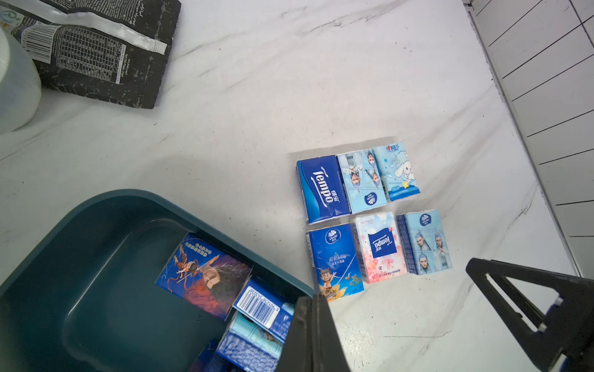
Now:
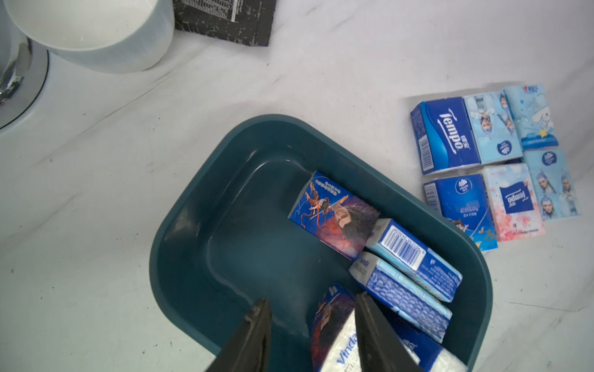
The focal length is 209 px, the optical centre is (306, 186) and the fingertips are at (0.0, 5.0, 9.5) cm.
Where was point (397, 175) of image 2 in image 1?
[282, 226]
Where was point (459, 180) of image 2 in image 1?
[329, 231]
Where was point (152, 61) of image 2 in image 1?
[18, 123]
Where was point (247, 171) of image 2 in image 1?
[117, 238]
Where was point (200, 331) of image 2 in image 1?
out of view
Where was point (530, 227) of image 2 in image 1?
[393, 268]
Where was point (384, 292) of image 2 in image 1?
[235, 355]
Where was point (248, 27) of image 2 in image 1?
[134, 89]
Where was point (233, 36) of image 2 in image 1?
[115, 98]
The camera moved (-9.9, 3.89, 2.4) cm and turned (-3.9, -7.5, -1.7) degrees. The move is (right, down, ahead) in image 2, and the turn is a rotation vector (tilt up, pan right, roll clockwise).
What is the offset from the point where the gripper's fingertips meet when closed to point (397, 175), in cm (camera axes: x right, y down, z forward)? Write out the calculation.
Match in image 1: (282, 226)
Lens distortion: small
Without the rotation = (282, 226) rotated by (3.9, 7.5, 1.7) degrees = (309, 211)
Parallax in x = 309 − 397 = -88 px
Pixels from centre = 309 − 306 = 3 px
Depth = (focal length × move right − pixels from centre × move ahead) / parallax = (209 × (-9.9) − 3 × 2.4) / (-88) = (-2069.1 − 7.2) / (-88) = -2076.3 / (-88) = 23.6 cm
Right of the camera ≈ 10.1 cm
Down from the camera ≈ -1.2 cm
From the fingertips = (right, down, depth) − fingertips = (10.1, -1.2, 23.6) − (0.0, 5.0, 9.5) = (10.1, -6.2, 14.1) cm
Would the fingertips close on that exact spot? no
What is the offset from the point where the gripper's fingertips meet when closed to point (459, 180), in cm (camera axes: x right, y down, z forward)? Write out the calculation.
Match in image 1: (329, 231)
Lens distortion: small
Without the rotation = (329, 231) rotated by (3.9, 7.5, 1.7) degrees = (356, 218)
Parallax in x = 356 − 459 = -103 px
Pixels from centre = 356 − 306 = 50 px
Depth = (focal length × move right − pixels from centre × move ahead) / parallax = (209 × (-9.9) − 50 × 2.4) / (-103) = (-2069.1 − 120) / (-103) = -2189.1 / (-103) = 21.3 cm
Right of the camera = (x − centre x) × depth / focal length = (459 − 306) × 21.3 / 209 = 15.6 cm
Down from the camera = (y − centre y) × depth / focal length = (180 − 186) × 21.3 / 209 = -0.6 cm
From the fingertips = (right, down, depth) − fingertips = (15.6, -0.6, 21.3) − (0.0, 5.0, 9.5) = (15.6, -5.6, 11.8) cm
Would the fingertips close on that exact spot? no
